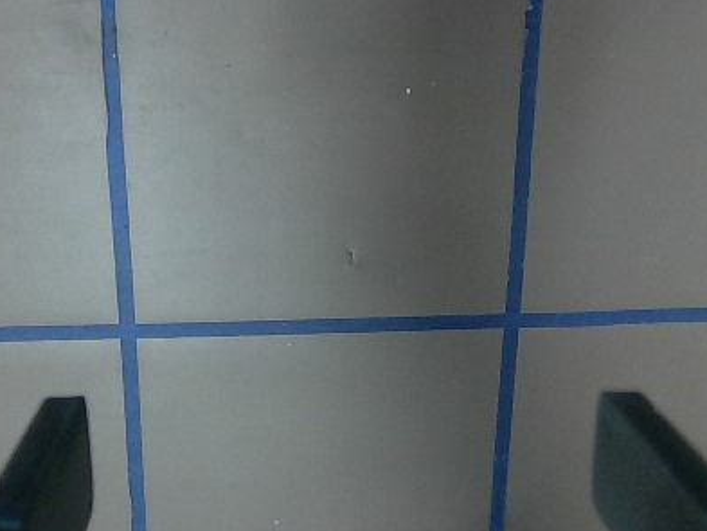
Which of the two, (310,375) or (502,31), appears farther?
(310,375)

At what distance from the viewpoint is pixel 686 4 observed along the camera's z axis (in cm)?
48.4

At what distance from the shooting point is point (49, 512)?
4.50 inches

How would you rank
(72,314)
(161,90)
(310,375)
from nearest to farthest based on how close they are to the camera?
(161,90)
(72,314)
(310,375)

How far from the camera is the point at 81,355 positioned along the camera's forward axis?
49.3 cm

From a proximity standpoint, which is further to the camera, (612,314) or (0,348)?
(612,314)

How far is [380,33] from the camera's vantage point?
0.462 m

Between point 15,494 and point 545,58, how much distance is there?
430 millimetres

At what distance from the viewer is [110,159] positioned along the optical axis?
1.507ft

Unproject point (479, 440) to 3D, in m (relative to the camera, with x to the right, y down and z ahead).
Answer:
(0.079, 0.110, 0.550)

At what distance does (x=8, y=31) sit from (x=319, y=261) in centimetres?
21.7

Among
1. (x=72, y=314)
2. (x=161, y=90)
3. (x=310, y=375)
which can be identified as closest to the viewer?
(x=161, y=90)

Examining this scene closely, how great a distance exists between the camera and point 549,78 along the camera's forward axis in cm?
48.5

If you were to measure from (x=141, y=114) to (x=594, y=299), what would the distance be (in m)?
0.294

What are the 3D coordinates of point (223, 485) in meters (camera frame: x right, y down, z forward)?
(-0.081, 0.137, 0.528)

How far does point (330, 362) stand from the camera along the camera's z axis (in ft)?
1.690

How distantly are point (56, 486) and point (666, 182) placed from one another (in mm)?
463

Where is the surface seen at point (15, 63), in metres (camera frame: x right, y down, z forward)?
(-0.184, -0.110, 0.435)

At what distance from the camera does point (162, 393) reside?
0.505 meters

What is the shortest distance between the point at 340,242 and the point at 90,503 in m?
0.361

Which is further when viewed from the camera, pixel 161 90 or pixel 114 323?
pixel 114 323

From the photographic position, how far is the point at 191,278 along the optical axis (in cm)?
48.6

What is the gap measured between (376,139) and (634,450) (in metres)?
0.362
